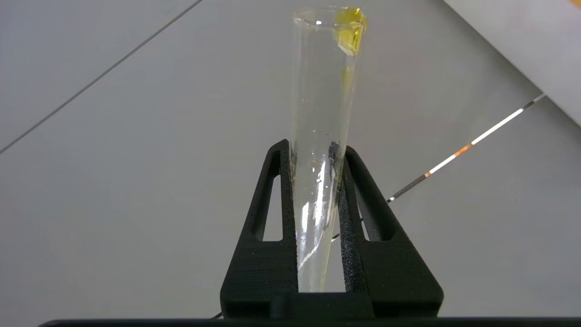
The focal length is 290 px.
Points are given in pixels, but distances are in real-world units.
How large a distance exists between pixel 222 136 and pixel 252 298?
1.168 ft

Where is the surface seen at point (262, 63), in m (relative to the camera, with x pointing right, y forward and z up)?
(-0.035, 0.412, 0.138)

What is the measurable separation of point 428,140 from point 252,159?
0.718ft

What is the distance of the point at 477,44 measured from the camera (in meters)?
0.351

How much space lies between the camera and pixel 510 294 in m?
0.299

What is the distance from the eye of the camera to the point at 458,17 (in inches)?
14.22

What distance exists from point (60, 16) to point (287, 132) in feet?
1.509

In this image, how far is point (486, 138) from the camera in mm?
331

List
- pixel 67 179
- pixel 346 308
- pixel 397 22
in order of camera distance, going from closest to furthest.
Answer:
pixel 346 308, pixel 397 22, pixel 67 179

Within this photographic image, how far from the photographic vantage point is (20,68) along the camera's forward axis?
0.498m

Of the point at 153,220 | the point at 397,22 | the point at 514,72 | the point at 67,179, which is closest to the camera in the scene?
the point at 514,72

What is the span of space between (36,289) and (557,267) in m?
0.662

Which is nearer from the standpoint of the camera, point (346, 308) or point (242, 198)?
point (346, 308)

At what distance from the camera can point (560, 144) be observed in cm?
31.4

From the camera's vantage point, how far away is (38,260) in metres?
0.435

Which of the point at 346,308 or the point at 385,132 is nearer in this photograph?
the point at 346,308

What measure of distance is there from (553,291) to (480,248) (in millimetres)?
72

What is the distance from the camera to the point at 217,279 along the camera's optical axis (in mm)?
375

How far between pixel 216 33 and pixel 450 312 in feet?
1.541

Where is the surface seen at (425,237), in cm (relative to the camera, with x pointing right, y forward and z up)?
(15.5, 32.7, -8.5)

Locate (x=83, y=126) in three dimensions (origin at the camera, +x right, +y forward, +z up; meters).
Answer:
(-0.323, 0.459, 0.054)

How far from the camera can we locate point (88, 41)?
0.482 m

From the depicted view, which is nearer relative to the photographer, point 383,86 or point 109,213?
point 383,86
